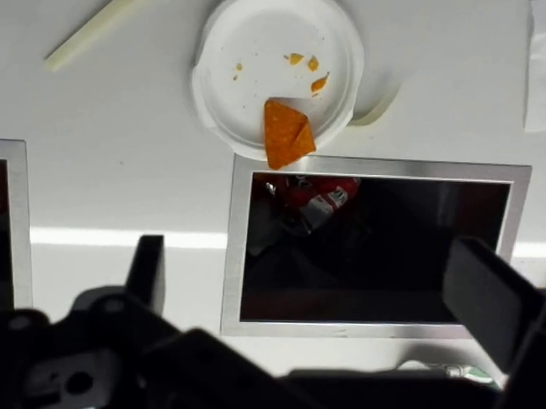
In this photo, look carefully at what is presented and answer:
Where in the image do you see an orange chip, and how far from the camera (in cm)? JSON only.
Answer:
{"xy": [287, 135], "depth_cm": 46.2}

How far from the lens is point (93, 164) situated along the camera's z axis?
0.447 m

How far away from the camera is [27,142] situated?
0.429m

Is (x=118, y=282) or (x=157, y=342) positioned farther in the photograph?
(x=118, y=282)

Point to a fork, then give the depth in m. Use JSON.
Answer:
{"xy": [377, 110], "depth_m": 0.483}

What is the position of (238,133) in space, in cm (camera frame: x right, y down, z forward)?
(-3.1, -6.3, 46.4)

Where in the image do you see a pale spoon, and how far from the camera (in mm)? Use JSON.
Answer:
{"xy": [101, 17], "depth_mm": 412}

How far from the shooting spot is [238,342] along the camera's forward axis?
0.532 meters

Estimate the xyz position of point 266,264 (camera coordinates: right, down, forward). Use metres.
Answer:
(-0.012, 0.099, 0.870)

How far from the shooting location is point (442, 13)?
47.6 centimetres

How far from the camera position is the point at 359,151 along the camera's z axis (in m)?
0.496

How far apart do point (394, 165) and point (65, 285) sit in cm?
32.8

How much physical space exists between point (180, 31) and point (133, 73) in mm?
53

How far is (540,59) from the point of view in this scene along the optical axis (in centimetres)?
50.5

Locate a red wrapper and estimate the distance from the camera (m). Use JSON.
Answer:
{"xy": [323, 200], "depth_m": 0.751}

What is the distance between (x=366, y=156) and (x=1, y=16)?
337 mm

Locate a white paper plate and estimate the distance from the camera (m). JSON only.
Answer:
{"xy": [237, 29], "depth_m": 0.441}

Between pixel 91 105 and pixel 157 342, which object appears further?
pixel 91 105

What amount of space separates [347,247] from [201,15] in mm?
548

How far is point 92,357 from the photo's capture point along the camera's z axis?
0.108m

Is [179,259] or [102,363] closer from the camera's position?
[102,363]

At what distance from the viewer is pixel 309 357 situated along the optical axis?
1.816 ft
